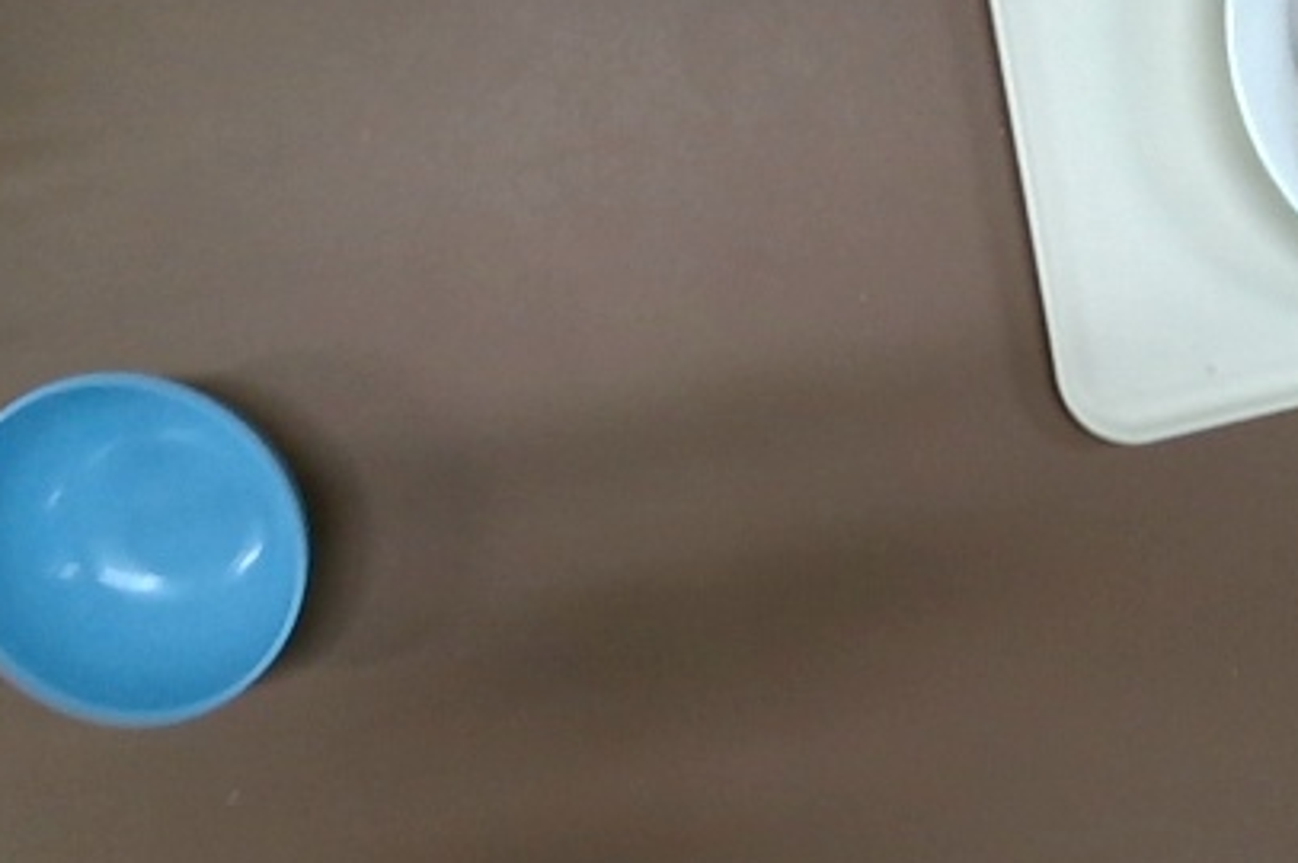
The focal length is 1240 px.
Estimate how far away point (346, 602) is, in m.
0.520
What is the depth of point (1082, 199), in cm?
49.9
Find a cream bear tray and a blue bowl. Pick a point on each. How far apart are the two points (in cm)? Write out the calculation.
Cream bear tray: pixel (1203, 311), depth ≈ 50.9 cm
Blue bowl: pixel (123, 528), depth ≈ 49.7 cm
Difference in the image plane ≈ 44.9 cm
Depth difference = 50.9 − 49.7 = 1.2 cm
Total distance = √(difference in the image plane² + depth difference²) = √(44.9² + 1.2²) = 44.9 cm
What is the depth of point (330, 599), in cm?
51.9
